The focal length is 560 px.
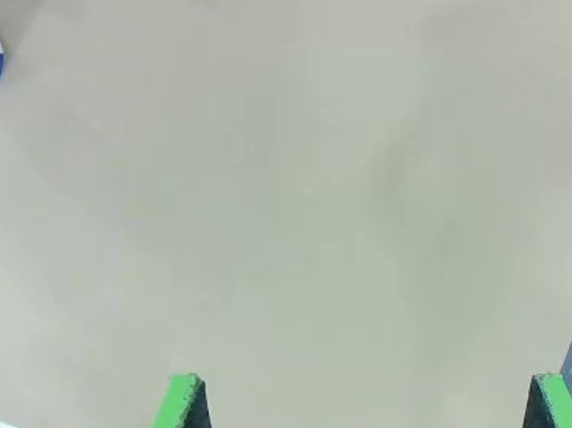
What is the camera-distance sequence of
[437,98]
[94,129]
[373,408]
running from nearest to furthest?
1. [437,98]
2. [94,129]
3. [373,408]

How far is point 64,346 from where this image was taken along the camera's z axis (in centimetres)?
44.4

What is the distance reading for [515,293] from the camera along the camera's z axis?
0.40 meters

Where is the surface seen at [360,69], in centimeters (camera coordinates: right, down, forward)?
(4.9, -9.9, 37.7)

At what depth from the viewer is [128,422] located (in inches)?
17.95

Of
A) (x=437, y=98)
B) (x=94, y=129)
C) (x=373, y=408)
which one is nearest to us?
(x=437, y=98)

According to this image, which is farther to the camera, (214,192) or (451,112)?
(214,192)

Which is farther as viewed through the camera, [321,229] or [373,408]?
[373,408]

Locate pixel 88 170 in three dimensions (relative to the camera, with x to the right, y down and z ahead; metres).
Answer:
(-0.149, -0.034, 0.410)

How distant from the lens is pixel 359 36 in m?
0.37

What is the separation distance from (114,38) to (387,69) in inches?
7.70

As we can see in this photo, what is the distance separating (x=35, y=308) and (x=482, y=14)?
1.352 ft

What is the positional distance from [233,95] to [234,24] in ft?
0.16

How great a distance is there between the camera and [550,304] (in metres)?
0.40

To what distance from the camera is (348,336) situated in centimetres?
42.0

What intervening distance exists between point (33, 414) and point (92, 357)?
0.10 m

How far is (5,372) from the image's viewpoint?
0.46 m

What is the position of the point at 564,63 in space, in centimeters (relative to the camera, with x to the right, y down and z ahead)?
(19.4, -11.2, 36.1)

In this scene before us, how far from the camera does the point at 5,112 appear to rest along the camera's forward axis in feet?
1.33

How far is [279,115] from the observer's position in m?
0.39

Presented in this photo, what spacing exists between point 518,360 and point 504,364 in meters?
0.01

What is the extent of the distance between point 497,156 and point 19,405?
459mm
